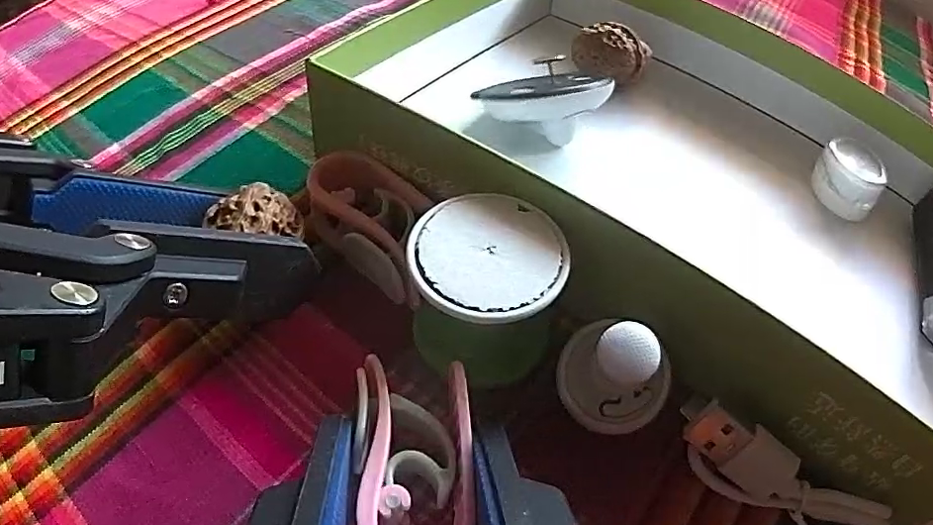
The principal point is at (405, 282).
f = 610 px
camera frame is x forward, y right, z up. where is the white knob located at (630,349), in millimetres?
(110, 43, -13)
What are the camera-frame x, y, z coordinates of the white round lid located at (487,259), in millimetres? The axes are x forward, y right, z up.
(123, 17, 5)
Determine the vector, in millimetres, from the camera's origin to the walnut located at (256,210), with components along x forward, y right, z up.
(142, -35, 17)
